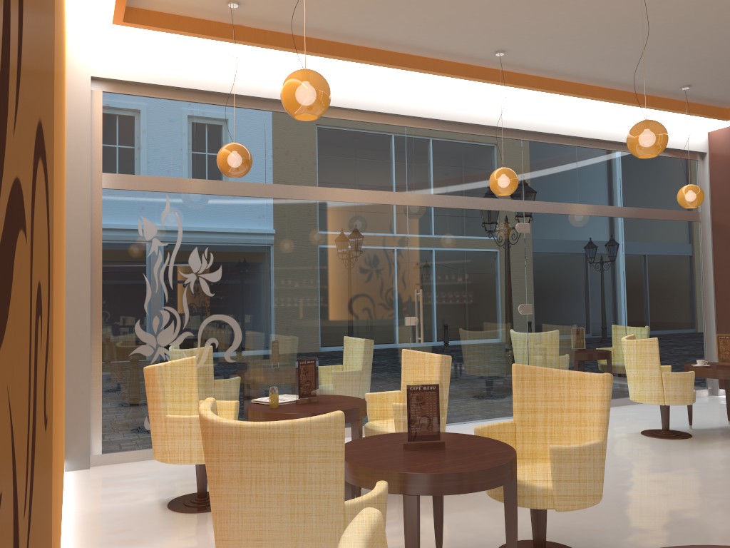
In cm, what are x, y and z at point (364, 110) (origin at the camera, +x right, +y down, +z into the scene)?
(0, -178, 686)

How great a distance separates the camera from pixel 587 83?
759 centimetres

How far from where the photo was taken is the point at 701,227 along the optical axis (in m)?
9.14

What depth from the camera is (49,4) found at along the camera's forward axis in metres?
1.49

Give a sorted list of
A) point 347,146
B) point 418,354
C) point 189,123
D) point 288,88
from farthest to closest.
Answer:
point 347,146 > point 189,123 > point 418,354 > point 288,88

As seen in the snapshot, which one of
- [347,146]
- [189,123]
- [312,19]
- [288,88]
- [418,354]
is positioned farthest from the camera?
[347,146]

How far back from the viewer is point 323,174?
671cm

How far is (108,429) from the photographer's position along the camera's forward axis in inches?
224

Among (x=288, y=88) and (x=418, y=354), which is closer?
(x=288, y=88)

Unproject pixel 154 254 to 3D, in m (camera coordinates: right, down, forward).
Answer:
(-1.98, -0.18, 5.95)

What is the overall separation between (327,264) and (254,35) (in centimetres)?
235

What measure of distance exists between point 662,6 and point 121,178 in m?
5.14

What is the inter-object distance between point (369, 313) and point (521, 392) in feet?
10.4

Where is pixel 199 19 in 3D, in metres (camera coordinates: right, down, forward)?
(-1.50, -2.29, 5.71)

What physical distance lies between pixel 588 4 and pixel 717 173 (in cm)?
473

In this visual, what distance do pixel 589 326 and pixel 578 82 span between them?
305cm

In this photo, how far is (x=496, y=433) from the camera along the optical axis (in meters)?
3.74

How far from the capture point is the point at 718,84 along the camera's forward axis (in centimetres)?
774

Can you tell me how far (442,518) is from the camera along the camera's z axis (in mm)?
3451

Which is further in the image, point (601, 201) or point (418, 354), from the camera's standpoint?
point (601, 201)

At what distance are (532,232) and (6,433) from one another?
25.3 feet

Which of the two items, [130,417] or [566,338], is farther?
[566,338]

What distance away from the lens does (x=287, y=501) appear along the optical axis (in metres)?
2.22
